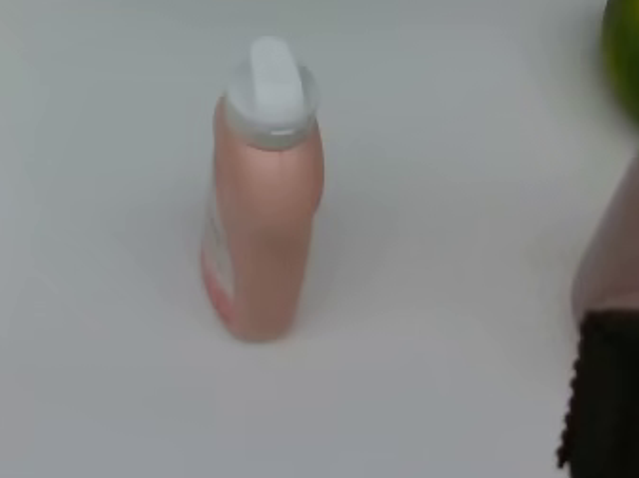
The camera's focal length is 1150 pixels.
Q: Lateral shift needed to align the end effector with the bottle at (268, 219)? In centimeters, please. Digits only. Count right as positive.
A: +2.9
Q: please estimate depth for the bottle at (268, 219)
In centimeters, please. Digits only.
A: 34.5
